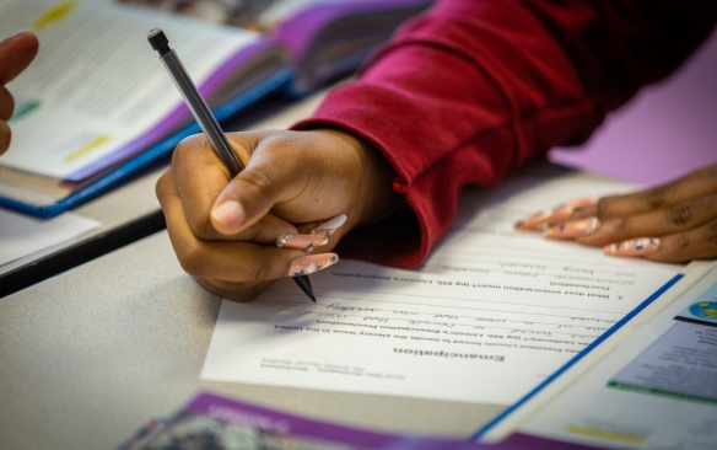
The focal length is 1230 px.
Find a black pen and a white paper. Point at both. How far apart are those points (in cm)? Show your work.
Black pen: pixel (204, 119), depth: about 52.2 cm
White paper: pixel (441, 311), depth: about 54.5 cm
Difference across the image: about 13.2 cm
Depth difference = 54.5 - 52.2 = 2.3 cm
Distance = sqrt(difference across the image^2 + depth difference^2) = sqrt(13.2^2 + 2.3^2) = 13.4 cm
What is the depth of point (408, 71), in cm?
65.5
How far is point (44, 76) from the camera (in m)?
0.763
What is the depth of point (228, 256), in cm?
52.3
